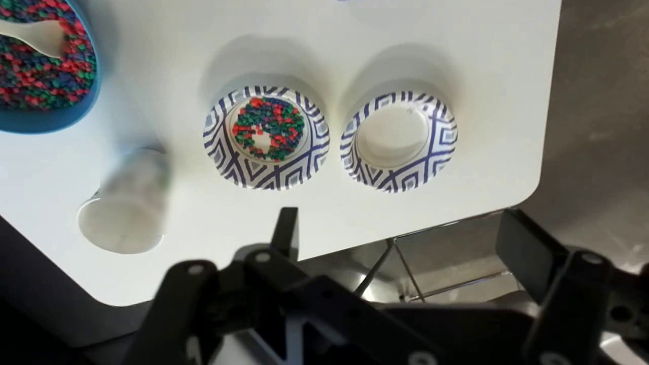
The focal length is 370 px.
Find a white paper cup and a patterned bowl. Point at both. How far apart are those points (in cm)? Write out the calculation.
White paper cup: pixel (120, 216), depth ~ 43.7 cm
Patterned bowl: pixel (253, 173), depth ~ 49.1 cm
Offset in the image plane ~ 15.5 cm
Depth offset = 49.1 - 43.7 = 5.4 cm
Total distance = sqrt(offset in the image plane**2 + depth offset**2) = sqrt(15.5**2 + 5.4**2) = 16.4 cm
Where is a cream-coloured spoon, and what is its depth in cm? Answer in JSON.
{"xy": [41, 34], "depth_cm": 34.0}
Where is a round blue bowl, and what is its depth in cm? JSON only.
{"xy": [37, 122], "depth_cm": 38.8}
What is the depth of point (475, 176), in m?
0.561
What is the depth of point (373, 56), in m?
0.433
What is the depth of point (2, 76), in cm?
36.8
